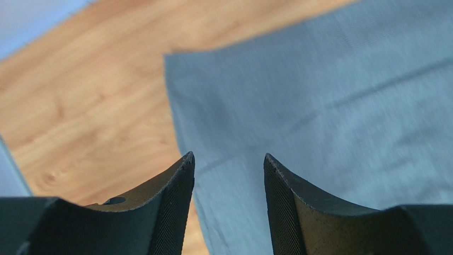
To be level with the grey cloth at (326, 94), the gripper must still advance 9.1 cm.
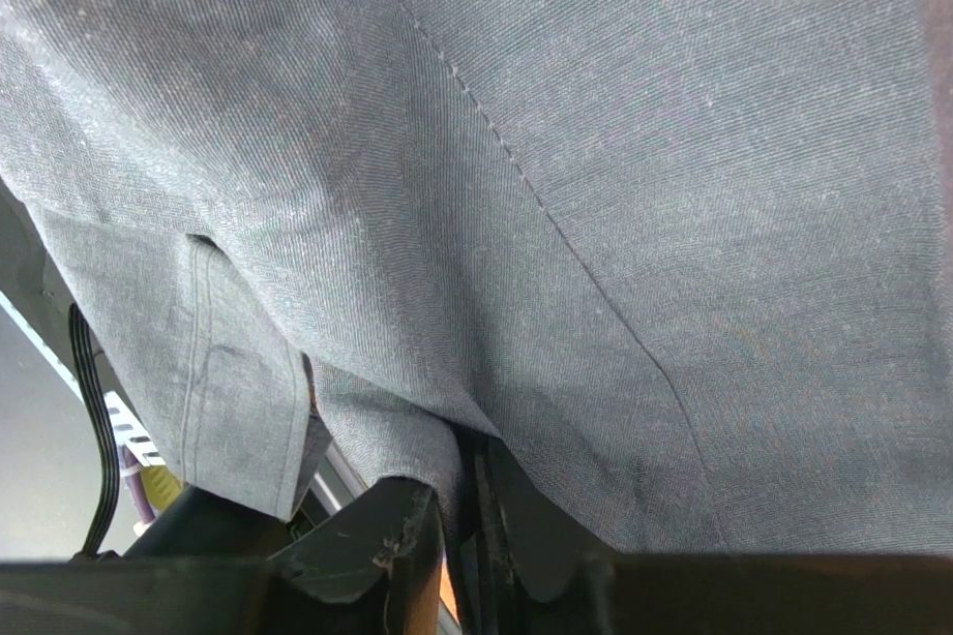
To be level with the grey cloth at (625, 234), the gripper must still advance 3.5 cm.
